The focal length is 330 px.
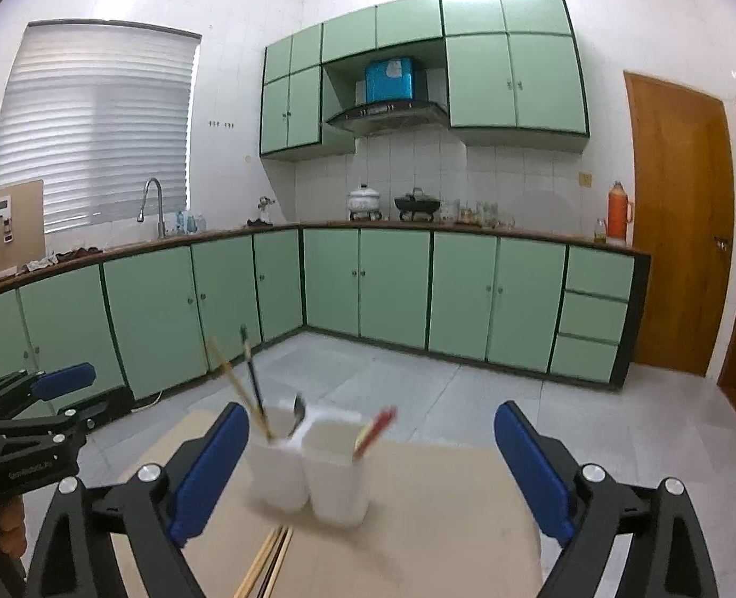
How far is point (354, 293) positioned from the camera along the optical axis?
2075mm

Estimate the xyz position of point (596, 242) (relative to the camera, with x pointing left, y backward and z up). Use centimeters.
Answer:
(-112.2, -130.7, 29.9)

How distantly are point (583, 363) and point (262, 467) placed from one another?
1.666 metres

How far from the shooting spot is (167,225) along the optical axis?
5.871ft

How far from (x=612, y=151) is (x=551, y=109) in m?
0.608

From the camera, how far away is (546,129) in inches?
52.63

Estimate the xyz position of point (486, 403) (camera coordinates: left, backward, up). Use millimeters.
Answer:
(-560, -1416, -490)

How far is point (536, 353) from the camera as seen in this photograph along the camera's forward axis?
155.0 centimetres

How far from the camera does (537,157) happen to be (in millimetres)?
1744

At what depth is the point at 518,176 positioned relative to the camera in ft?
6.052

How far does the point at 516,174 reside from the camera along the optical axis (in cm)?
184.9

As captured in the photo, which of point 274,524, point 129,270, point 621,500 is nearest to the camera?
point 621,500

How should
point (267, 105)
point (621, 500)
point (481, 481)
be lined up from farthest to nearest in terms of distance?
point (267, 105) → point (481, 481) → point (621, 500)

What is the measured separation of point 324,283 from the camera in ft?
7.177

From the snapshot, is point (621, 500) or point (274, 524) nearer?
point (621, 500)

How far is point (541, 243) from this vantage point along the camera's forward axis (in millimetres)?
1423

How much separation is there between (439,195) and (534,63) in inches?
44.96

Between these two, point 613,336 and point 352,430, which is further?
point 613,336

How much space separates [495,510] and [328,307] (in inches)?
76.83

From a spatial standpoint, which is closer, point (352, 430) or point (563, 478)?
point (563, 478)

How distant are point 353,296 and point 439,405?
93.6 cm

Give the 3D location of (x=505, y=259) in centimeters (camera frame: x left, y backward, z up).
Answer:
(-69.3, -154.2, 20.8)

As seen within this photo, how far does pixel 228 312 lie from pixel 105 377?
791 millimetres
